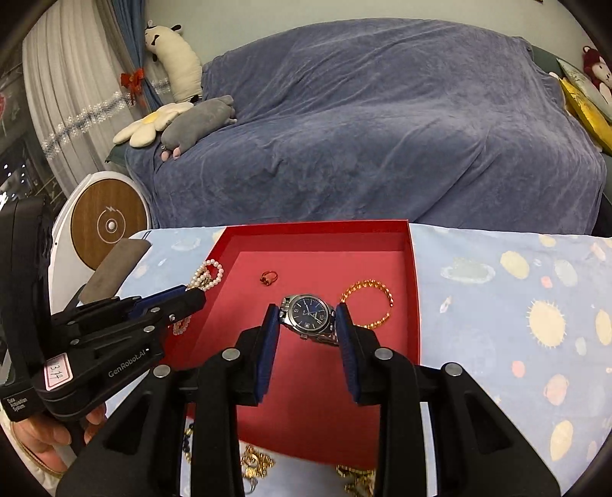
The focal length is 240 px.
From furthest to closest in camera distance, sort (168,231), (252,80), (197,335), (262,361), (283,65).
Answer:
(252,80) > (283,65) > (168,231) > (197,335) > (262,361)

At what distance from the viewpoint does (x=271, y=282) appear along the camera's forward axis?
11.48 inches

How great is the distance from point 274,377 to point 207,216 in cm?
90.6

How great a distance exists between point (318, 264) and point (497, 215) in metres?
0.670

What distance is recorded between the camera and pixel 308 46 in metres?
0.859

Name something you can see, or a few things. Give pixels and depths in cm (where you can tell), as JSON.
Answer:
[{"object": "red box", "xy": [410, 276]}, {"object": "gold open bangle", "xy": [369, 302]}, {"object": "red flower ring", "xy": [269, 277]}, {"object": "blue-faced steel watch", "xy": [311, 315], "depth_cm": 11.7}, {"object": "brown pouch", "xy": [115, 270], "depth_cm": 38.5}]

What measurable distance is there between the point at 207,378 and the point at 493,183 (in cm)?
81.1

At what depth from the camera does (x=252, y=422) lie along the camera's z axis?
17.2cm

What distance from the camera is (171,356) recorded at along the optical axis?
0.210 metres

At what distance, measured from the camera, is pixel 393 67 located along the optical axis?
75.0 centimetres

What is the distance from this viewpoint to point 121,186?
0.854 metres

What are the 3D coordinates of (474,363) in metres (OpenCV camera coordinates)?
(0.158, 0.108, 0.159)

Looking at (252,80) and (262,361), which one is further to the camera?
(252,80)

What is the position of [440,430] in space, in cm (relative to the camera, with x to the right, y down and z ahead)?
(4.0, 5.4, 4.5)

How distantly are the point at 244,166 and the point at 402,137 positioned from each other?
1.774ft

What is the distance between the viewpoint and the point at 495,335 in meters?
0.169

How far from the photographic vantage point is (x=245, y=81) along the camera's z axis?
109.2 cm

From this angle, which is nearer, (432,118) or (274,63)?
(432,118)
